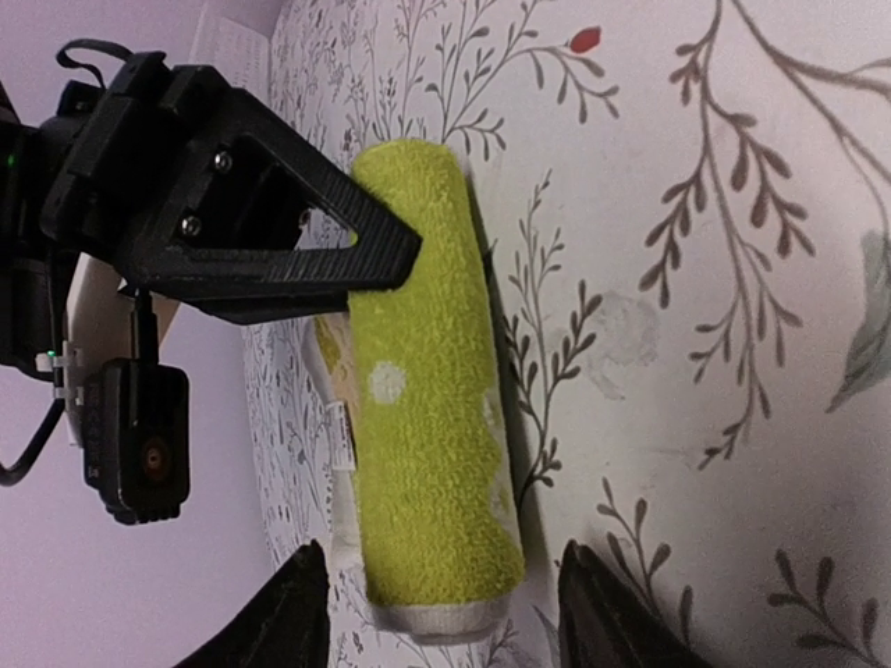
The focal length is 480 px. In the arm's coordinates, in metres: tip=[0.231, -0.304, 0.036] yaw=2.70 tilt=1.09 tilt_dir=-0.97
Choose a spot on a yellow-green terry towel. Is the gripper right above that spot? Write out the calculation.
Yellow-green terry towel: pixel (435, 497)
Going straight down, the gripper lands at: (443, 567)
Error right in the picture ≈ -0.003 m
Error up in the picture ≈ 0.015 m
Picture right, in the arm's axes = (cos(yaw), sin(yaw)) = (cos(2.70), sin(2.70)) = (-0.904, 0.427)
Picture up, in the arm's axes = (-sin(yaw), cos(yaw)) = (-0.427, -0.904)
Move = error right × picture right + error up × picture up = -0.003 × (-0.904, 0.427) + 0.015 × (-0.427, -0.904) = (-0.004, -0.015) m
Target = tip + move = (0.231, -0.304) + (-0.004, -0.015) = (0.227, -0.319) m
Distance to move = √((-0.004)² + (-0.015)²) = 0.016 m
Lined up (within 0.02 m)? 0.016 < 0.02, so yes
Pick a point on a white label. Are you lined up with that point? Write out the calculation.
White label: pixel (338, 420)
Going straight down, the gripper lands at: (443, 567)
Error right in the picture ≈ -0.160 m
Error up in the picture ≈ 0.005 m
Picture right, in the arm's axes = (cos(yaw), sin(yaw)) = (cos(2.70), sin(2.70)) = (-0.904, 0.427)
Picture up, in the arm's axes = (-sin(yaw), cos(yaw)) = (-0.427, -0.904)
Move = error right × picture right + error up × picture up = -0.160 × (-0.904, 0.427) + 0.005 × (-0.427, -0.904) = (0.143, -0.073) m
Target = tip + move = (0.231, -0.304) + (0.143, -0.073) = (0.374, -0.377) m
Distance to move = √(0.143² + (-0.073)²) = 0.161 m
Lined up (within 0.02 m)? 0.161 ≥ 0.02, so no
